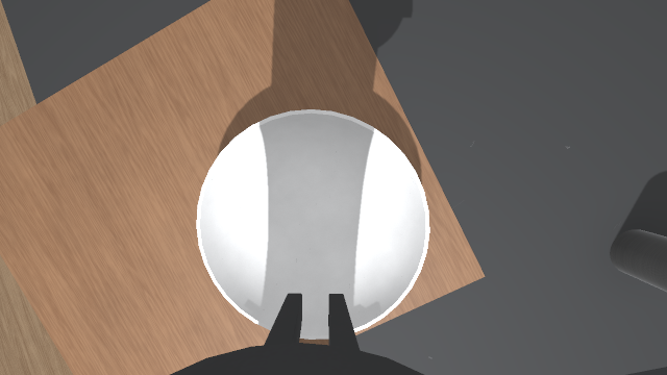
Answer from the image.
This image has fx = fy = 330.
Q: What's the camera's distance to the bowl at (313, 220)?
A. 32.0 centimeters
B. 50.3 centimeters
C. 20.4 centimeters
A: A
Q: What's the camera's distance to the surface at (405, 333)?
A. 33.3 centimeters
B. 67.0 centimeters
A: A
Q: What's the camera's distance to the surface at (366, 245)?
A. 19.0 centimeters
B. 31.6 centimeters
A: B
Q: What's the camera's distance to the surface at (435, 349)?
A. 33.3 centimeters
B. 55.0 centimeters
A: A
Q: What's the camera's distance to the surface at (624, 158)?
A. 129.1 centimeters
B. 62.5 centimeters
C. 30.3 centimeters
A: C
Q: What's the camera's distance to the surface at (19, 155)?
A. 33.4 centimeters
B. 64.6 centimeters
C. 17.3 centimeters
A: A
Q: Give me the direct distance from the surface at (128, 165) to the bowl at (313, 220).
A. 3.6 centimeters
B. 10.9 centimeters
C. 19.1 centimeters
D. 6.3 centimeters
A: C
